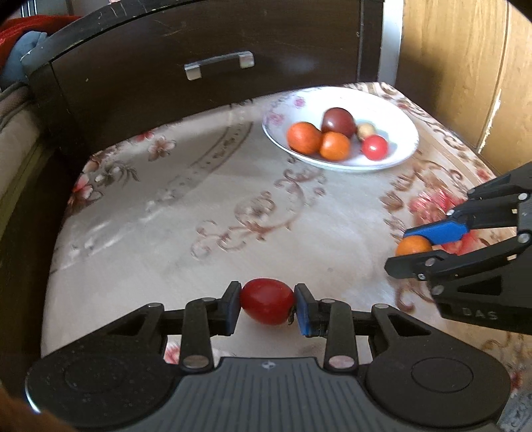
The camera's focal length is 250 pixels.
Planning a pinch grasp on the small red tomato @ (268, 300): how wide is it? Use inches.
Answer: About 1.2 in, judging by the image.
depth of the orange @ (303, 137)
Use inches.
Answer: I'd estimate 9.0 in.
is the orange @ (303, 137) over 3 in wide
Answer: No.
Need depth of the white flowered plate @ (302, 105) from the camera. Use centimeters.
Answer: It's 31.1 cm away.
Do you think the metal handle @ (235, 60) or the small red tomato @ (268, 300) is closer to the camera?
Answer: Should be the small red tomato.
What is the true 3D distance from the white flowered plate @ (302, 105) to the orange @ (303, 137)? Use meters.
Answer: Around 0.117 m, point to point.
